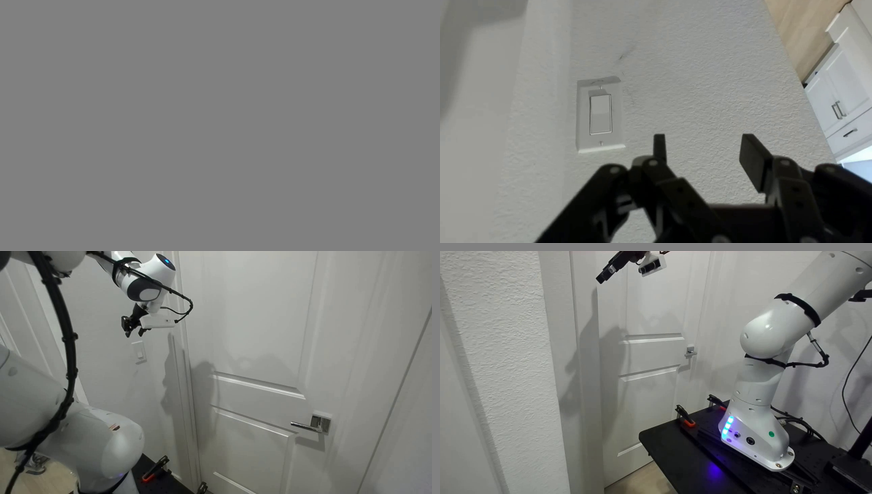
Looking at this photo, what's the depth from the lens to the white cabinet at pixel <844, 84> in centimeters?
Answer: 223.5 centimeters
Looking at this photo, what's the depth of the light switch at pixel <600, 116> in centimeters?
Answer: 37.4 centimeters
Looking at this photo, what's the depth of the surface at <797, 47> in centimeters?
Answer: 226.2 centimeters
